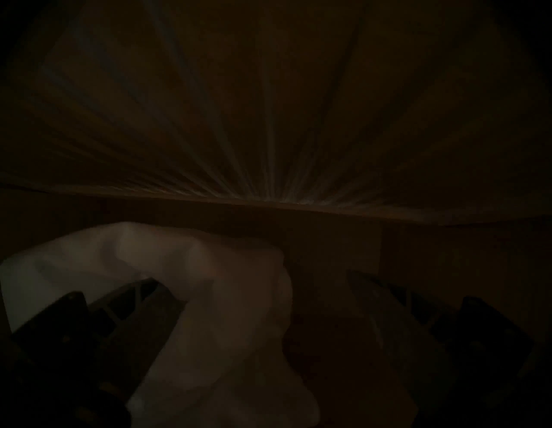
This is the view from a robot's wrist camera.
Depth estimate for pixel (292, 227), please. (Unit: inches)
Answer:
11.2 in from the camera.
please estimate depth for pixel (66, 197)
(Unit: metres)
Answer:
Looks like 0.188 m.
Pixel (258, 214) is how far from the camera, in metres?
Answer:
0.284 m or so.
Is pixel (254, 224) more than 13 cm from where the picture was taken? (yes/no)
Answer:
yes
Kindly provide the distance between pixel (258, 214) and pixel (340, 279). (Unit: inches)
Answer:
That's roughly 5.8 in.
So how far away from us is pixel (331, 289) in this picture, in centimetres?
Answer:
Pixel (331, 289) sits about 28.6 cm away.
